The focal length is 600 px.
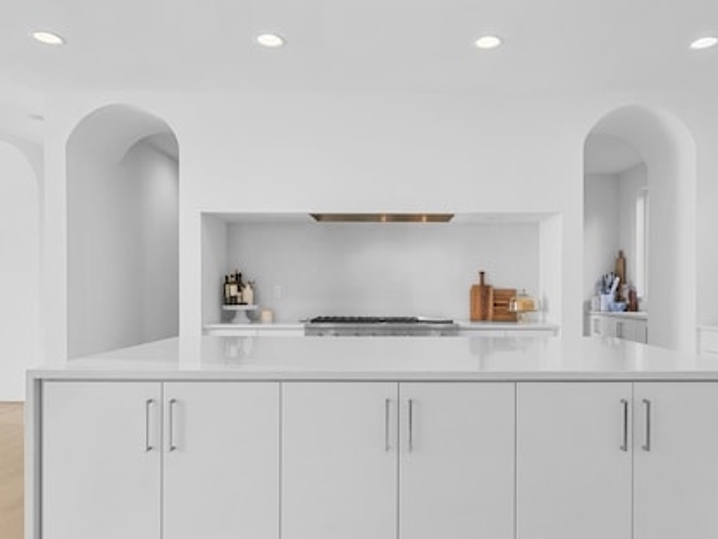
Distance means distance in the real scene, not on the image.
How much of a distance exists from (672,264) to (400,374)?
11.5 feet

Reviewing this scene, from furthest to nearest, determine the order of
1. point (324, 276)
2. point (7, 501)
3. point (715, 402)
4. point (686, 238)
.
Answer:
point (324, 276)
point (686, 238)
point (7, 501)
point (715, 402)

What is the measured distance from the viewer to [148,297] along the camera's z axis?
227 inches

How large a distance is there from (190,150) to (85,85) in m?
0.82

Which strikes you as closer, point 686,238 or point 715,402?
point 715,402

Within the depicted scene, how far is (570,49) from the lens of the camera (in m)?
3.63

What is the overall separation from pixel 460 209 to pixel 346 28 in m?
1.59

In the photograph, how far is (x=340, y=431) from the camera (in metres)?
1.92

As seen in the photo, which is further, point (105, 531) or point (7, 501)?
point (7, 501)

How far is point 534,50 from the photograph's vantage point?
367 cm

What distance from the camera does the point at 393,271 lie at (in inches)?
203

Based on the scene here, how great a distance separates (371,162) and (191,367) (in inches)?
112

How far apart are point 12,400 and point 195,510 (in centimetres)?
523

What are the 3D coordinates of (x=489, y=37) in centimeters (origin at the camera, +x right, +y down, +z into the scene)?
(76, -134, 349)

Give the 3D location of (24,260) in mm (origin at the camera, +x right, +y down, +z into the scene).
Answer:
(-3256, -75, 6148)

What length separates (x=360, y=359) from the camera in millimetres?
2137

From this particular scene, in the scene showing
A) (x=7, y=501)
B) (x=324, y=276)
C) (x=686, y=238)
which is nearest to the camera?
(x=7, y=501)

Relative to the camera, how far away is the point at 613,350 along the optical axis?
2391 millimetres

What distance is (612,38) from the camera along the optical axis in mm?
3475

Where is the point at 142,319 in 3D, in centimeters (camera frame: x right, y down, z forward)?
(-197, 46, 564)

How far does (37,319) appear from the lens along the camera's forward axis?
242 inches

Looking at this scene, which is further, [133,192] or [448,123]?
[133,192]

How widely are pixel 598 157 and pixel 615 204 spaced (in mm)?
1109
